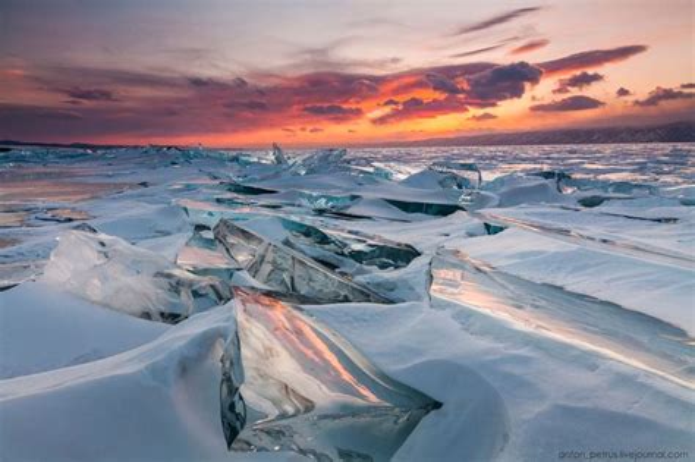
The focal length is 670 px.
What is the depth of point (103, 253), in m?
3.623
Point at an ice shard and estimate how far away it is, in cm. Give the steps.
Location: (129, 277)
Edge pixels: (50, 257), (222, 302)
Span in pixels = sqrt((222 - 50)^2 + (302 - 257)^2) = 178 px
True span ≈ 90.0 cm
Distance = focal length * true span / span in pixels = 670 * 90.0 / 178 = 338.8 cm
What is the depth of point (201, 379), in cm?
236.1
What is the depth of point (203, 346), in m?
2.490
